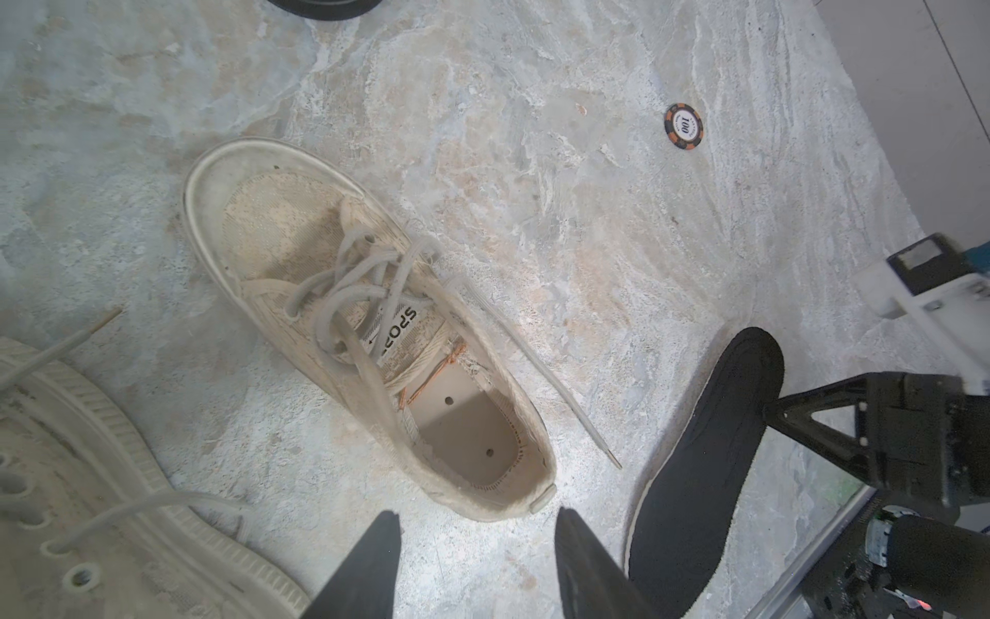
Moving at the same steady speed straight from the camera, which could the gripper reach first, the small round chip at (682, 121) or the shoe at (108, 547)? the shoe
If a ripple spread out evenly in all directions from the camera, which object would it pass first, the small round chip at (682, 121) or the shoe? the shoe
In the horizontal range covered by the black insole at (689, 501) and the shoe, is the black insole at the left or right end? right
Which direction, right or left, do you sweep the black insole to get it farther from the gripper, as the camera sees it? right
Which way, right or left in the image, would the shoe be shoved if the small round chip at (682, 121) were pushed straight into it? left
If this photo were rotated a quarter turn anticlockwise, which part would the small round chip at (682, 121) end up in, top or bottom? top
